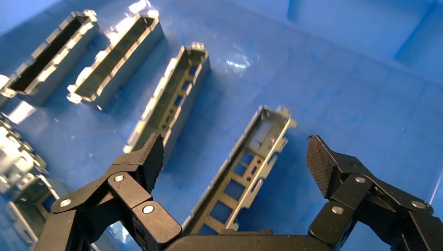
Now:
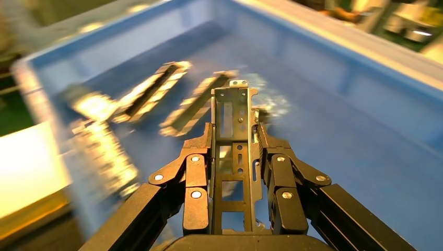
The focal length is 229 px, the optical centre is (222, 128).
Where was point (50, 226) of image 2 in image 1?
out of view
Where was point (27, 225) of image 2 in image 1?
out of view
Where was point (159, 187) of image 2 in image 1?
on the gripper
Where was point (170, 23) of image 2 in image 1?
out of view
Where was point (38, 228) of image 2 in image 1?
out of view
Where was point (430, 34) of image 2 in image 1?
out of view
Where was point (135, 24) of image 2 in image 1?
out of view
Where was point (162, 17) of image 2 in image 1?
out of view
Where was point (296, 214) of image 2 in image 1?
on the gripper
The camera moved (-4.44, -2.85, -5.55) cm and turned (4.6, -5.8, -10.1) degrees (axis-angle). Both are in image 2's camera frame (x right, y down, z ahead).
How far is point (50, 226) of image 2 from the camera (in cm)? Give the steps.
In image 1: out of view, so can't triangulate
Depth ≈ 46.8 cm
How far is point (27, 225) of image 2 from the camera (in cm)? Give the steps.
In image 1: out of view, so can't triangulate
Depth ≈ 46.3 cm
